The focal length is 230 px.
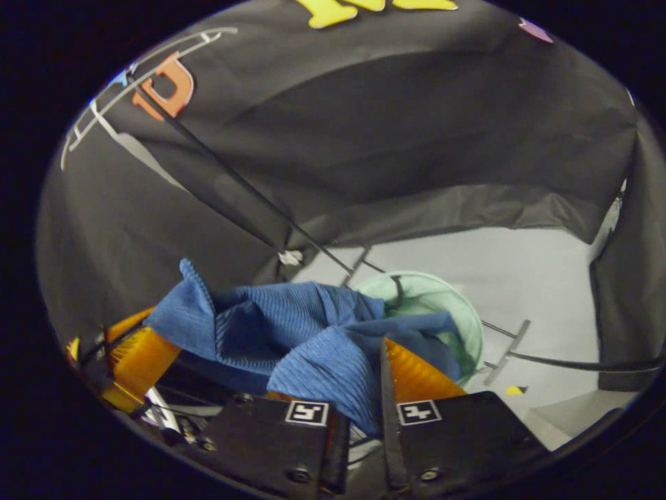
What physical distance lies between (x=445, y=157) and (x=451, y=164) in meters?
0.048

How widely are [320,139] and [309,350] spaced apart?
26.04 inches

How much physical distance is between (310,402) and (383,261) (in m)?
1.015

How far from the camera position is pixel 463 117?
1.460 ft

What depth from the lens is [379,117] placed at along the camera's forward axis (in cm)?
50.5

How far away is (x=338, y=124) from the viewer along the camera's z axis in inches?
21.43

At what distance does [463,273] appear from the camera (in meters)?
0.783

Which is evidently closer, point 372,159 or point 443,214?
point 372,159

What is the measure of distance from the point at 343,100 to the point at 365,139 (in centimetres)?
17.8

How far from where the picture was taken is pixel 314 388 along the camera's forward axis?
7.1 centimetres

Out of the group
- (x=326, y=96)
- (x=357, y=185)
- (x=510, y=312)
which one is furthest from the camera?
(x=357, y=185)

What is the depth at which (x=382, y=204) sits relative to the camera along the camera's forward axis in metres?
0.992

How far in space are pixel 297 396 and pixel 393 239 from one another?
1.043 metres

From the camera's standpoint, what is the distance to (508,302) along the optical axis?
597 millimetres

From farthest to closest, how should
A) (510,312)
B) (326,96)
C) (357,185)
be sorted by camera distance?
(357,185), (510,312), (326,96)

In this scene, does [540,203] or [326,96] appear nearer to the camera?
[326,96]

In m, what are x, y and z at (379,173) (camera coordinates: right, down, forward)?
(0.168, -0.328, 0.777)

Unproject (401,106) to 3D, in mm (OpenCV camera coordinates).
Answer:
(163, -438, 457)

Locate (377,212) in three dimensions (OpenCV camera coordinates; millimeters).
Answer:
(206, -202, 1014)

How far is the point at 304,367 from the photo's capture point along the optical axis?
0.268ft

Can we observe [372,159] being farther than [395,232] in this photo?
No

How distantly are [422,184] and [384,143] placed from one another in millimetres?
309

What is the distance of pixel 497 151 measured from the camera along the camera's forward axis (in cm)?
54.0
